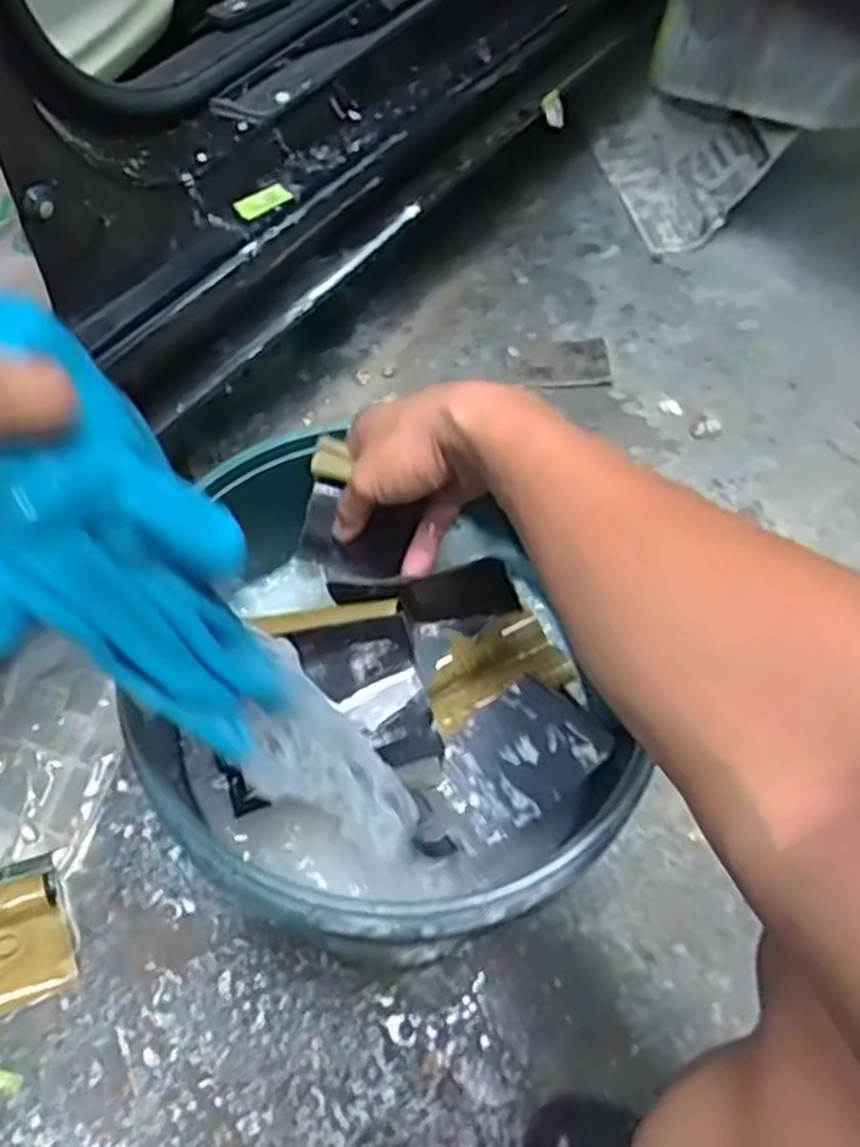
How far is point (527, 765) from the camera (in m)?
0.521
